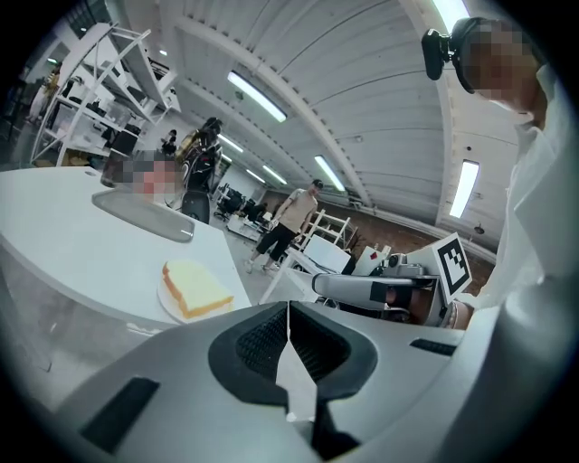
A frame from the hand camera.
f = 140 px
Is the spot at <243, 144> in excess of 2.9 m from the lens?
yes
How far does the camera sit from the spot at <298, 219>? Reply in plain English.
Roughly 2.24 m.
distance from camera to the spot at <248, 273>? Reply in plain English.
It's roughly 2.14 m from the lens.
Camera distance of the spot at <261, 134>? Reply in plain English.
The depth is 3.29 m.
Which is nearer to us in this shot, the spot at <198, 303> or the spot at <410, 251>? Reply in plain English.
The spot at <198, 303> is closest.
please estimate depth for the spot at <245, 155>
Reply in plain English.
Roughly 4.83 m.
